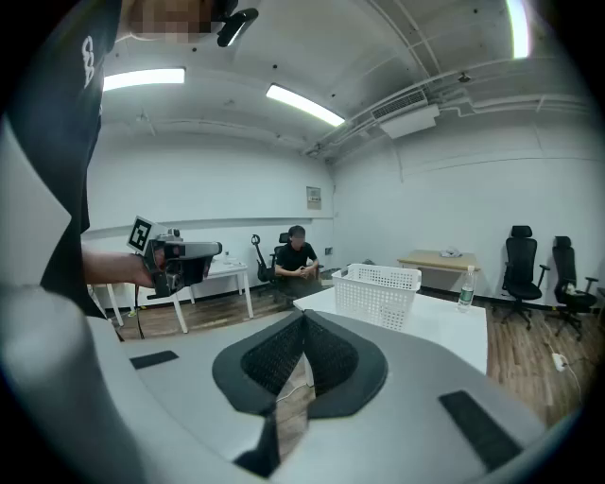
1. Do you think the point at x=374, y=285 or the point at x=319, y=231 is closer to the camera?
the point at x=374, y=285
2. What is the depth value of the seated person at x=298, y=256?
1.88 meters
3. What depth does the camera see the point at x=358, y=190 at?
3.13 meters
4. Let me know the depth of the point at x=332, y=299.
0.83 meters
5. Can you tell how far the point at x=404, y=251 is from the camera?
2.44 meters
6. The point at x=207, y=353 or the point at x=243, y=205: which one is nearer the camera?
the point at x=207, y=353
